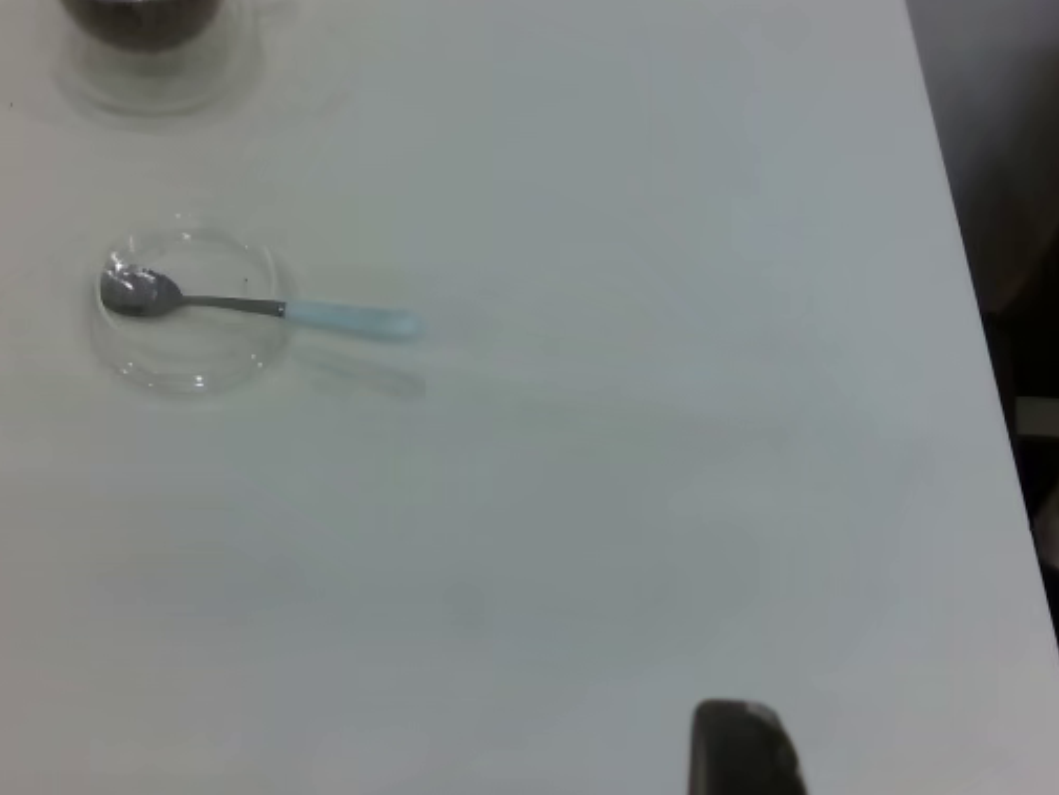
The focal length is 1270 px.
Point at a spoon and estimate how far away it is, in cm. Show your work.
Pixel: (137, 292)
Edges: (102, 287), (419, 333)
Apparent size = sqrt((419 - 102)^2 + (333 - 287)^2) = 320 px
Real size: about 13.8 cm
Distance = focal length * real size / apparent size = 1270 * 13.8 / 320 = 54.8 cm
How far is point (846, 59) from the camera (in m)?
0.668
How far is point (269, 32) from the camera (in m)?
0.644
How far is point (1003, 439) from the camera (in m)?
0.556
